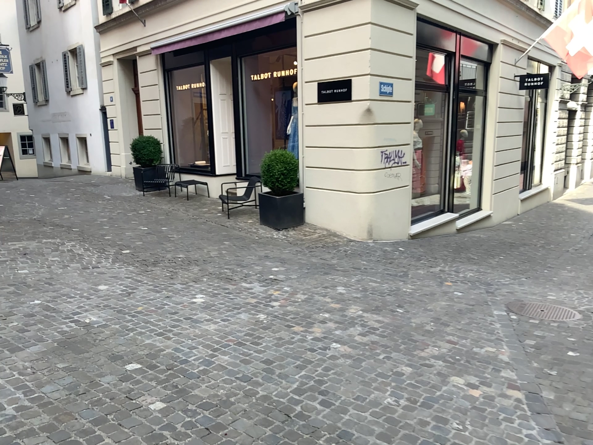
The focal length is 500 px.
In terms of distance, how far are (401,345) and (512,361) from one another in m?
0.83

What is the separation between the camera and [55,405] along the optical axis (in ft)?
8.89

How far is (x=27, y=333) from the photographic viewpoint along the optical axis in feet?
12.2

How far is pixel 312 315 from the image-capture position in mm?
4555

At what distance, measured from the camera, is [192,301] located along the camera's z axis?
15.6 feet

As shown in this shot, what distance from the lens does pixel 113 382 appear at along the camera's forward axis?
119 inches

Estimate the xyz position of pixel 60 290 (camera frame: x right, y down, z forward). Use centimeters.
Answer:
(-227, 66, 486)

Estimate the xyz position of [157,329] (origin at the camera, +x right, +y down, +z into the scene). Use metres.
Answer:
(-1.08, 0.86, 3.98)

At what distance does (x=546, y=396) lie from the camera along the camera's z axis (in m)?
3.18

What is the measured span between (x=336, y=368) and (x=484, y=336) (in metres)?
1.63

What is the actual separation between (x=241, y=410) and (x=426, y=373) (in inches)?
54.7

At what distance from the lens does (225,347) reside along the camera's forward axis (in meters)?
3.68

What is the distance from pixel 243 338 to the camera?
3879 millimetres

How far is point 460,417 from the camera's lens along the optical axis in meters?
2.87

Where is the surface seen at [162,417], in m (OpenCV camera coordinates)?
(-0.70, 1.05, 2.67)
